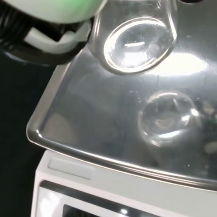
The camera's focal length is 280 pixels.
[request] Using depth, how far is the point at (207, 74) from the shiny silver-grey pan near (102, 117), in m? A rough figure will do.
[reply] Looks like 0.08 meters.
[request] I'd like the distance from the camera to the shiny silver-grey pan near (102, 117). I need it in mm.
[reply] 195 millimeters.
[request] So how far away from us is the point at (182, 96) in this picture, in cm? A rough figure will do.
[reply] Looks like 18 centimeters.
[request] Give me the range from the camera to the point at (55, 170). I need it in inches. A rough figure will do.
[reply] Depth: 8 inches.
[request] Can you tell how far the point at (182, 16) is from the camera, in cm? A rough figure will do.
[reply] Estimated at 21 centimeters.
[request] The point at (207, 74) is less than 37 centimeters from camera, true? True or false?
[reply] True
